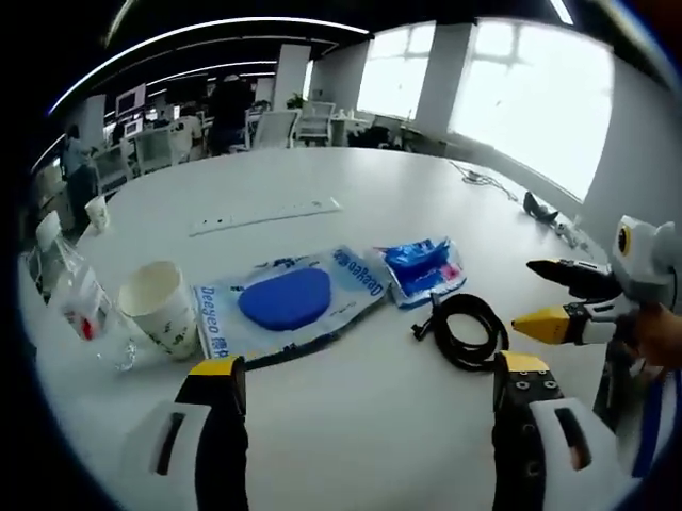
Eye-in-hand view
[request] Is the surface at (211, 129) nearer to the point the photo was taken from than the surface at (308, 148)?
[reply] no
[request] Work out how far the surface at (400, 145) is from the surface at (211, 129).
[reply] 2.236 m
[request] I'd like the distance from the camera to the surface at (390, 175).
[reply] 0.681 m
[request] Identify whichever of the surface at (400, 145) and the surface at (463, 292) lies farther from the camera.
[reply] the surface at (400, 145)
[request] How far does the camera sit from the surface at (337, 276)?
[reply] 0.278 m
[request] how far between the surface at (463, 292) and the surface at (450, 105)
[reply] 2.797 m
